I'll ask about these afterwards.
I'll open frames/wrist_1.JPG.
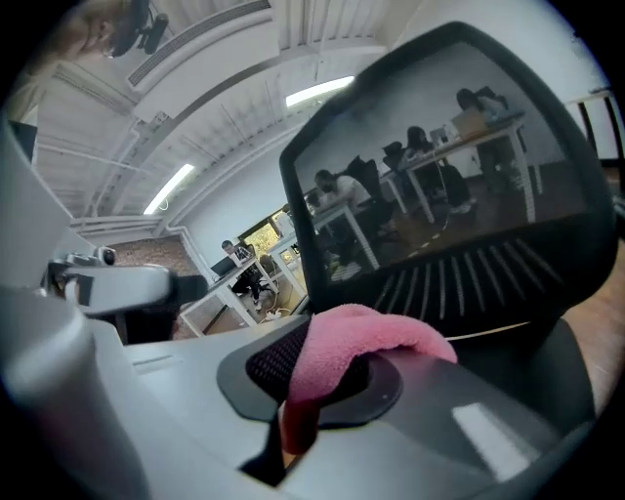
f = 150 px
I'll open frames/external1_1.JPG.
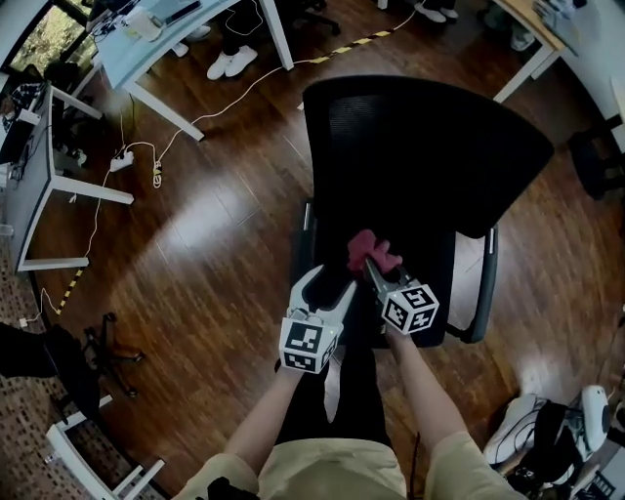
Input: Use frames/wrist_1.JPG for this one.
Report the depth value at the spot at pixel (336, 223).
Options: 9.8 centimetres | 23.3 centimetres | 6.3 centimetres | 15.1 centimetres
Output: 23.3 centimetres
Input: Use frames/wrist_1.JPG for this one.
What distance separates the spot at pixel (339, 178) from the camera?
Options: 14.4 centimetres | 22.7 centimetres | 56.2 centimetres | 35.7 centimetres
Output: 22.7 centimetres
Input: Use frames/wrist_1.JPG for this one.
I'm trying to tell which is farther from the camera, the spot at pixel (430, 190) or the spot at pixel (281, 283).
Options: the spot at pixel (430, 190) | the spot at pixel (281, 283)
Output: the spot at pixel (281, 283)
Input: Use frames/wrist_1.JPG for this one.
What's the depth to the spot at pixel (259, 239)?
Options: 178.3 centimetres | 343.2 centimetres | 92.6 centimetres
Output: 343.2 centimetres
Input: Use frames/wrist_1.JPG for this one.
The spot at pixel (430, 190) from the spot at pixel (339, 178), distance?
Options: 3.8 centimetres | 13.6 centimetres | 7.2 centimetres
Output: 13.6 centimetres
